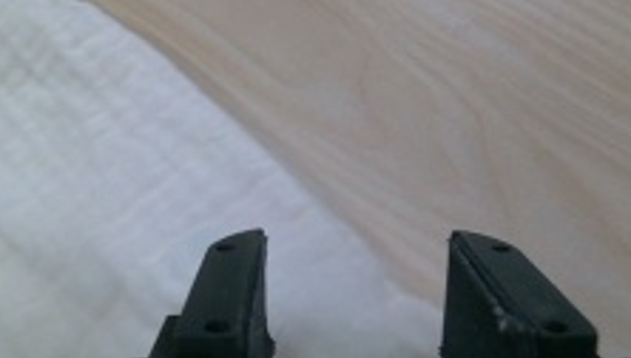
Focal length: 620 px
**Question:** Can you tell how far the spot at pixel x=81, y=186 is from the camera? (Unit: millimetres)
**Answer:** Maybe 163mm.

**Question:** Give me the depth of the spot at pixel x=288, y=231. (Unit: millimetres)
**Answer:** 150mm or so.

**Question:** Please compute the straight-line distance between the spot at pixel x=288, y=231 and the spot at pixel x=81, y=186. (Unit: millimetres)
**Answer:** Estimated: 58mm.

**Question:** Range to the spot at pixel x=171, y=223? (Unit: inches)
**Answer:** Around 6.1in.

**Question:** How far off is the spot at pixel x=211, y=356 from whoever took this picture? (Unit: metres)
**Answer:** 0.070m, roughly.

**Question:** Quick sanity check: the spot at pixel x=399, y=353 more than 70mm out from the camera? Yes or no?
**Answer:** yes

